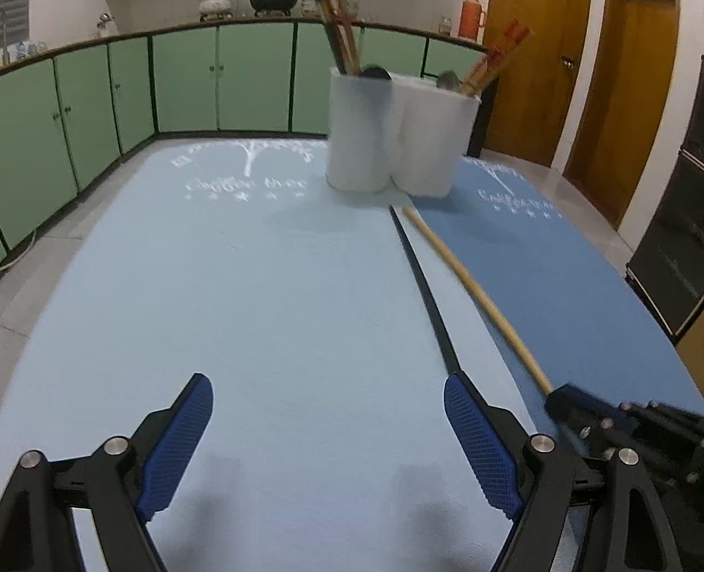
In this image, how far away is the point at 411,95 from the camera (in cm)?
27.5

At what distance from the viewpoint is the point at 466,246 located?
0.965 feet

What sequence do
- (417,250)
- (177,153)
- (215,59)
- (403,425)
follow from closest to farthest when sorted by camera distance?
1. (403,425)
2. (417,250)
3. (177,153)
4. (215,59)

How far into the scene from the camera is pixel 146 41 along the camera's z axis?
135.5 centimetres

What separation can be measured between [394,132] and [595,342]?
0.870 ft

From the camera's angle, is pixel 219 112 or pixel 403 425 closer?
pixel 403 425

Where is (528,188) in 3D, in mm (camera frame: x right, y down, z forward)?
(268, -145, 443)

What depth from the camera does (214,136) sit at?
1867 millimetres

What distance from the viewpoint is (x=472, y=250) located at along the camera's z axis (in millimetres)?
290

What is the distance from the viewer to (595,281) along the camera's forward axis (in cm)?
29.1

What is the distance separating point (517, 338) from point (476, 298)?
0.046 m

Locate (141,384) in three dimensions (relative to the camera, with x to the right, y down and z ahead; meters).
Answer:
(-0.114, 0.054, 0.151)

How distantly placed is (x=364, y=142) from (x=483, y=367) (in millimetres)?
227

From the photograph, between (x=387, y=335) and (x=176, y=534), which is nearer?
(x=176, y=534)

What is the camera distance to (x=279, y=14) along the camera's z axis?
1.560 metres

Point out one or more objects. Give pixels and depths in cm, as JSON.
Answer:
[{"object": "black chopstick", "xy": [424, 294], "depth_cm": 23.6}]

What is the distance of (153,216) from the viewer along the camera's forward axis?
0.268m

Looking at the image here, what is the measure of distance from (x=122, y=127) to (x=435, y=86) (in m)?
1.870
